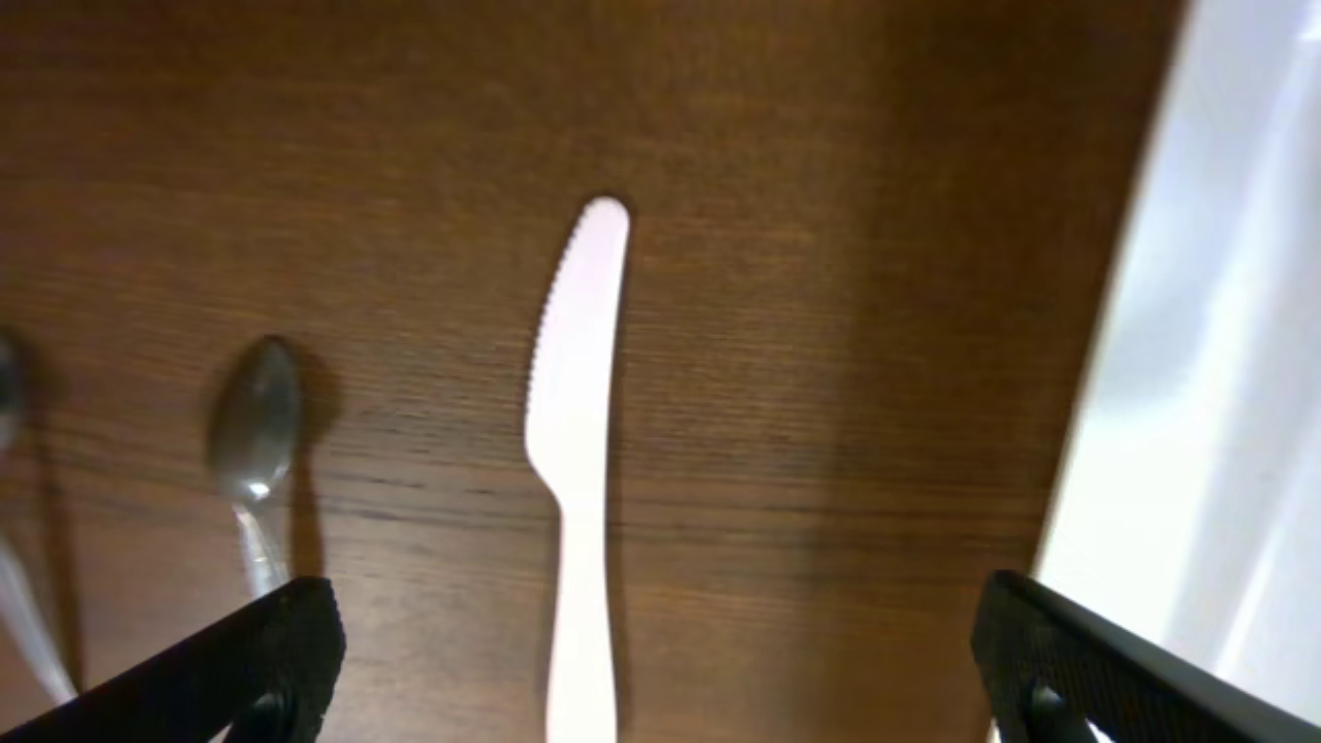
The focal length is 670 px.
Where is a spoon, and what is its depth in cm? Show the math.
Location: (259, 409)
Opposite edges: (211, 462), (290, 468)
Span in the image = √((290 − 211)² + (468 − 462)²) = 79 px
Real span ≈ 2.2 cm
Depth = focal length × real span ÷ span in the image = 670 × 2.2 ÷ 79 = 18.7 cm
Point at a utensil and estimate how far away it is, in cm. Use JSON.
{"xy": [574, 339], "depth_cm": 17.3}
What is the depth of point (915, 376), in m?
0.168
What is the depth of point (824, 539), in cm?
18.4
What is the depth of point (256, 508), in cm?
19.8
